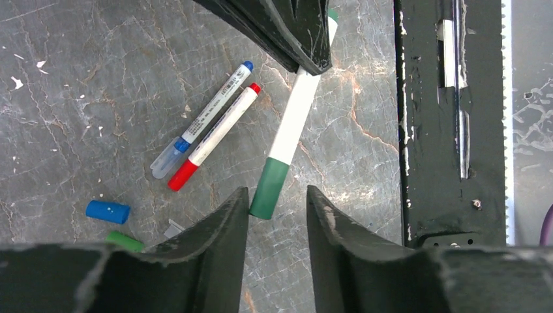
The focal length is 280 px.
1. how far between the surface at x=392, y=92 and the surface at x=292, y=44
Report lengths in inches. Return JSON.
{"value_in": 7.7}
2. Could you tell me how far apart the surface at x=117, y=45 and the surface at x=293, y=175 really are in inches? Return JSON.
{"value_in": 7.9}
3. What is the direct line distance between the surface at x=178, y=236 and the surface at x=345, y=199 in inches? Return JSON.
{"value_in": 8.8}
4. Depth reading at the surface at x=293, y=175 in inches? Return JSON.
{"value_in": 10.9}
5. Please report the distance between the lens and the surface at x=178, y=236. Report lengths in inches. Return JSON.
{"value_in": 3.4}
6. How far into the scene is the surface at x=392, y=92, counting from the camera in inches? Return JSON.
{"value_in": 11.3}
